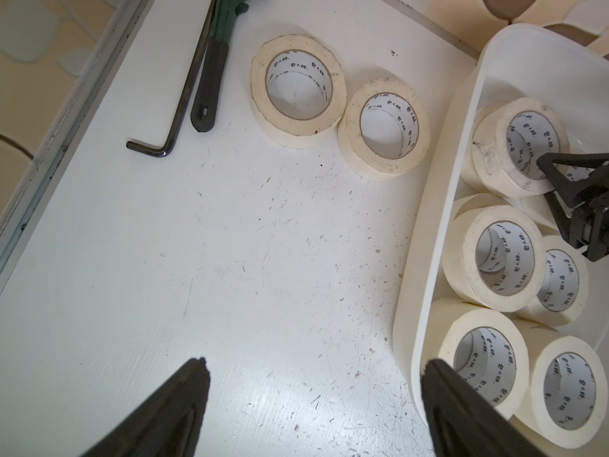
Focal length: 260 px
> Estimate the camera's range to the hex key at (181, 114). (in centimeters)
30.8
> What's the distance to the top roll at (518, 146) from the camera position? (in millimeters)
340
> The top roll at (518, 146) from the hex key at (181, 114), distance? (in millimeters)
446
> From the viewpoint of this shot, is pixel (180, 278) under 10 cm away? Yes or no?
No
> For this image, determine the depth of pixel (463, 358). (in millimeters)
339
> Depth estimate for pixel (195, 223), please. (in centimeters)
30.6
